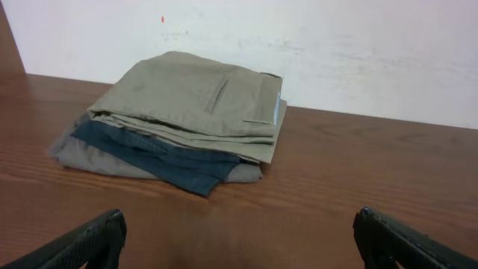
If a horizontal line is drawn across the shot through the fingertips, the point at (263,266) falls below it.
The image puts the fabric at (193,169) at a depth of 33.5 cm.
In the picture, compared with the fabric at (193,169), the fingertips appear lower.
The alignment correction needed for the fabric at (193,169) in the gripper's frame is 6.6 cm left and 11.8 cm down.
